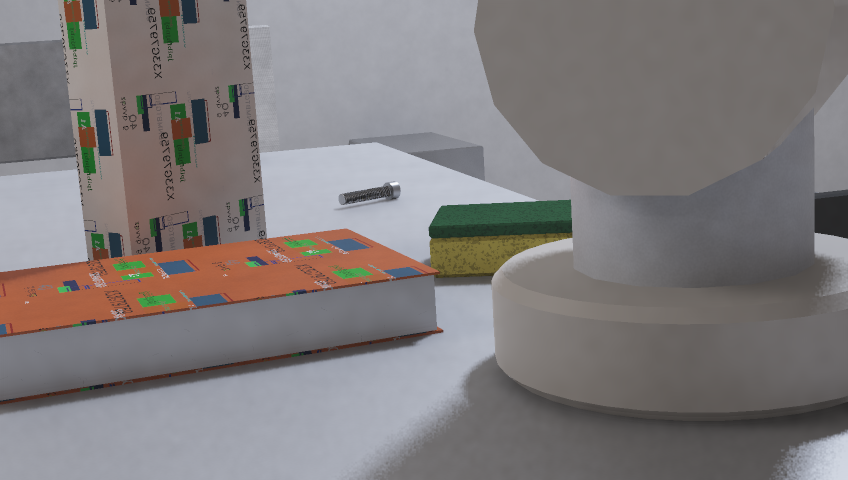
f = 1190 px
In this image, the depth of the bolt at (373, 194) is roughly 32.1in.
In this image, the depth of pixel (536, 262) is roughly 16.7in.
In this image, the depth of pixel (627, 367) is roughly 14.0in.
In this image, the depth of pixel (75, 223) is roughly 32.0in.
In this image, the depth of pixel (650, 39) is roughly 13.6in.
